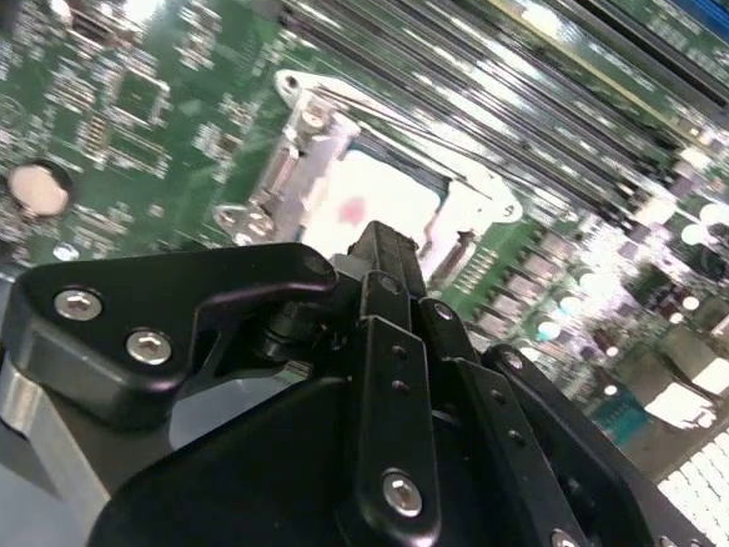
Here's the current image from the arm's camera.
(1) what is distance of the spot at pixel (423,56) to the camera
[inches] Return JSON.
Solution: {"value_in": 6.6}
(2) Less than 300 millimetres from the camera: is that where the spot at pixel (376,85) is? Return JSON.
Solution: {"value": true}
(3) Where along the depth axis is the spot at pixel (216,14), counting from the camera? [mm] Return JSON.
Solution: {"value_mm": 163}
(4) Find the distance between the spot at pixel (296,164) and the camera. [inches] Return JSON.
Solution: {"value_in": 7.1}
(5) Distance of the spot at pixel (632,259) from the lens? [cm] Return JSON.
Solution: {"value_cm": 20.8}
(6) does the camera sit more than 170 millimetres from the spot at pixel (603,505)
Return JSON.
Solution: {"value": false}
